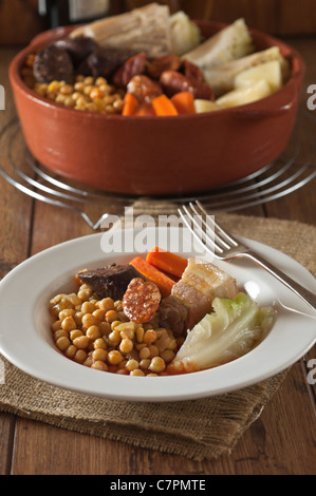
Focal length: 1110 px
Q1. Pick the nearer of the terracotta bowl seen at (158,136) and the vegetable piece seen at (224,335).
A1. The vegetable piece is closer.

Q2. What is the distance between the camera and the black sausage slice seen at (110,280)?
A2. Somewhere near 890 millimeters.

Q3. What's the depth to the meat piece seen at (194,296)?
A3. About 877 millimeters.

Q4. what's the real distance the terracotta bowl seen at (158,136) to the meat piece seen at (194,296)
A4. ~250 millimeters

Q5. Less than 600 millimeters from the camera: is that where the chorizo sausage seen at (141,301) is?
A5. nope

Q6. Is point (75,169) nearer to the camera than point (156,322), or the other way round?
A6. Point (156,322) is nearer the lens.

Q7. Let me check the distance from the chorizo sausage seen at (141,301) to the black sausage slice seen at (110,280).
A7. Around 38 millimeters, point to point.

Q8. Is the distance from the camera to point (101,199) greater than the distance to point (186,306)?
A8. yep

